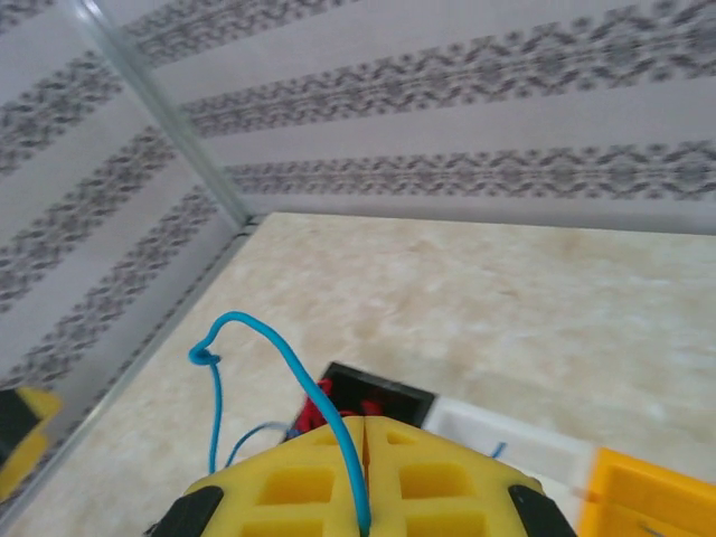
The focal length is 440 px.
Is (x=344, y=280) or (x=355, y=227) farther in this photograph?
(x=355, y=227)

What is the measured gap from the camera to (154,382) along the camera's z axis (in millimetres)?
660

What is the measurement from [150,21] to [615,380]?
75.5 cm

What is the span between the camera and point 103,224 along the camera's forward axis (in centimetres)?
72.6

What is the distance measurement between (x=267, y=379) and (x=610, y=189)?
0.47 meters

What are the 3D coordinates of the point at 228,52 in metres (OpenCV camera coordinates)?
(-0.182, -0.310, 0.613)

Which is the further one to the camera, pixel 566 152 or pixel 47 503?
pixel 47 503

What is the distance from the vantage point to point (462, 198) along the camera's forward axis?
606 mm

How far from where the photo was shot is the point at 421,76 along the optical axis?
0.50 m

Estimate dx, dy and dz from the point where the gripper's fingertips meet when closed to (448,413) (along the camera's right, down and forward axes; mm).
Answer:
(73, 79, 265)

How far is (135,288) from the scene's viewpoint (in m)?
0.78

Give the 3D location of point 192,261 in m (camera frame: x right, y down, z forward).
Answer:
(-0.325, -0.024, 0.864)

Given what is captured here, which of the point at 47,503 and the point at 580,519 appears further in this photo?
the point at 47,503

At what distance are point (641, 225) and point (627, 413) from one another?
0.23 m

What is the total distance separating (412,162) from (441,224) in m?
0.10

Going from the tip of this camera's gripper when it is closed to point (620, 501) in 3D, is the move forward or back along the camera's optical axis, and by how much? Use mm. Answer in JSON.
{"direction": "forward", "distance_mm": 227}

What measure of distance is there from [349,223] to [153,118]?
0.40 meters

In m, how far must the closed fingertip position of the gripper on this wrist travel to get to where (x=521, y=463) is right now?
0.33

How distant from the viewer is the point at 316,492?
0.07 m

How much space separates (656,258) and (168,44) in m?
0.71

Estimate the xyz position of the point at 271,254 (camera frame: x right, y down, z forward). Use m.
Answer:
(-0.151, -0.033, 0.766)

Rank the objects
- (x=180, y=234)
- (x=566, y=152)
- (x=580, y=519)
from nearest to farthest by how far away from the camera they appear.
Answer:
(x=580, y=519), (x=566, y=152), (x=180, y=234)

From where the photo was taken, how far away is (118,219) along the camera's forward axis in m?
0.74

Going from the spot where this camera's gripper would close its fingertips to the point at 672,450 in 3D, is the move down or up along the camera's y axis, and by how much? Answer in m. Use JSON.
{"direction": "down", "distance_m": 0.104}

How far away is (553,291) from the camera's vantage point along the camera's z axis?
0.48 meters

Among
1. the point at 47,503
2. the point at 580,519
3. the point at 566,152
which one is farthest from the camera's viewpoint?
the point at 47,503

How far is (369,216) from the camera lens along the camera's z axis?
0.73m
